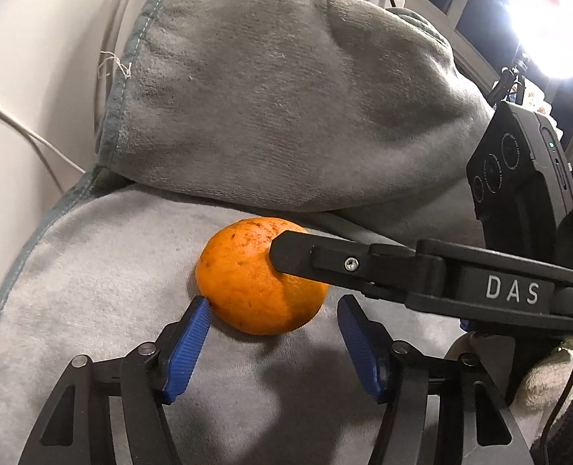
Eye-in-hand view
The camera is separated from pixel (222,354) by 12cm.
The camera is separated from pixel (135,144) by 13cm.
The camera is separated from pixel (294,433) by 10cm.
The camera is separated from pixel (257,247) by 12cm.
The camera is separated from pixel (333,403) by 12cm.
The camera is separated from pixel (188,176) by 17cm.
